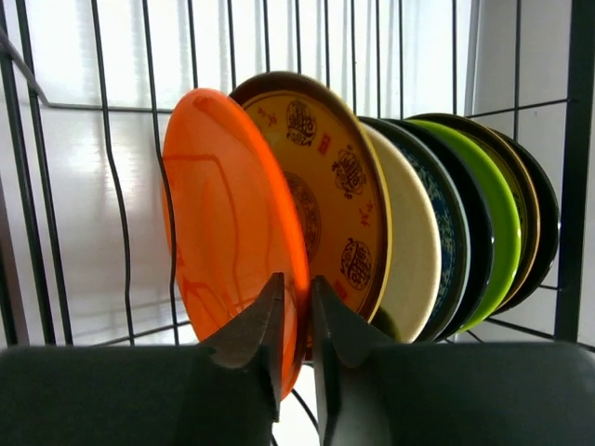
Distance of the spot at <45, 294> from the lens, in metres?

Roughly 0.21 m from the viewpoint.

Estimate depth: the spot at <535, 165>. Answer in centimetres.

It's roughly 23 cm from the lens.

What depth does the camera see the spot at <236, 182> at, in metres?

Roughly 0.16 m.

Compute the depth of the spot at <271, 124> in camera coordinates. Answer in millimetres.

183 mm, roughly.

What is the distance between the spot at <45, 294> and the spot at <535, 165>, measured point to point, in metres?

Roughly 0.30 m.

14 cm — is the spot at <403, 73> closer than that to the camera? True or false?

false

